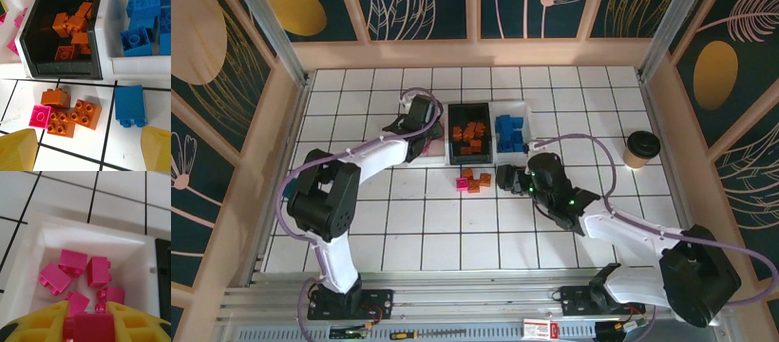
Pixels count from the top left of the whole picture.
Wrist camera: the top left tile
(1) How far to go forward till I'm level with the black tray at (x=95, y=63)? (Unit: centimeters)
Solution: Approximately 12.5 cm.
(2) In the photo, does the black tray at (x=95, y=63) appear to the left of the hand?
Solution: Nope.
